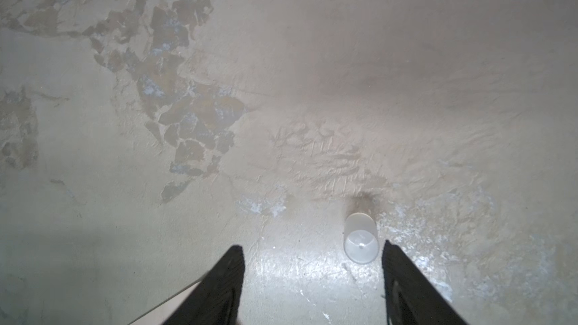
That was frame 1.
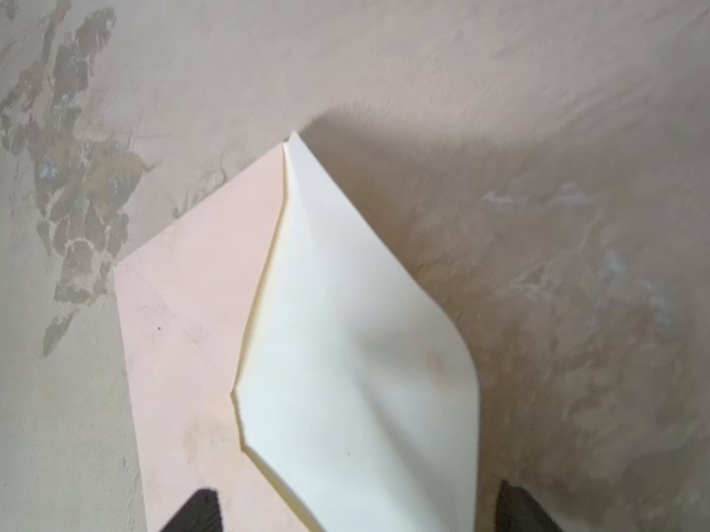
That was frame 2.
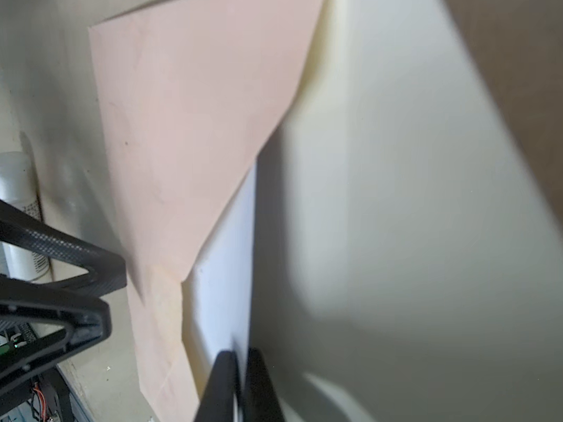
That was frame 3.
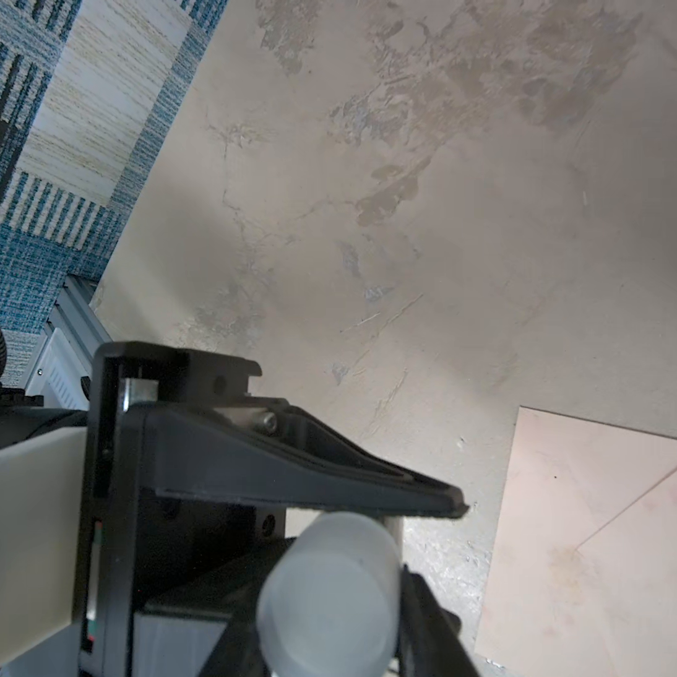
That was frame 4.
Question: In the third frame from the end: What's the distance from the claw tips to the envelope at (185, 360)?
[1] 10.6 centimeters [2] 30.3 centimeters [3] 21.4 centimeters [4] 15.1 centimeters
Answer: 1

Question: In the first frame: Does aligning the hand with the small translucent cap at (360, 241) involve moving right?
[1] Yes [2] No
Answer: 1

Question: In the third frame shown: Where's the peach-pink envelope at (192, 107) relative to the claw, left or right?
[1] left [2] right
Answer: 1

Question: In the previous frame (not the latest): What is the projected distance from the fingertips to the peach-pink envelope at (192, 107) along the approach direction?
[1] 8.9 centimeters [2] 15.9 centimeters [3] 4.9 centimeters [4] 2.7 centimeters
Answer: 4

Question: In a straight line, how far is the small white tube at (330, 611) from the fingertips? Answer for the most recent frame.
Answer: 2.1 centimeters

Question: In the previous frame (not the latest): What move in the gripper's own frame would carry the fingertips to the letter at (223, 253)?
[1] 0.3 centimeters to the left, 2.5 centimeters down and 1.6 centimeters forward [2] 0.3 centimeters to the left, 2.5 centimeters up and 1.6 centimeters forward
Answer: 2

